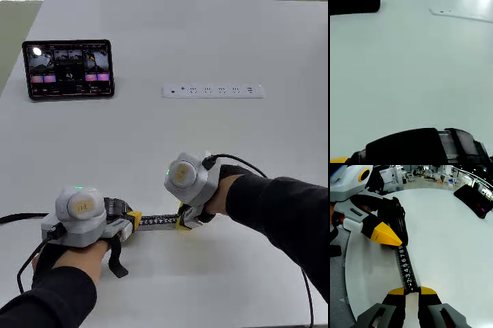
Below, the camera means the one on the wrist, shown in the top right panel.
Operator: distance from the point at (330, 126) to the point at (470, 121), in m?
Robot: 0.164 m.
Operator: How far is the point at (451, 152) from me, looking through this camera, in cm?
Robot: 7.1 cm.
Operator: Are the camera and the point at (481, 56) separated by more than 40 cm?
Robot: No.
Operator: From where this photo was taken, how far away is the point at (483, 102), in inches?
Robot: 8.8 in.
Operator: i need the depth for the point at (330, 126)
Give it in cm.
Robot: 17.1 cm.
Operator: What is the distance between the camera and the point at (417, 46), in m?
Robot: 0.308 m.
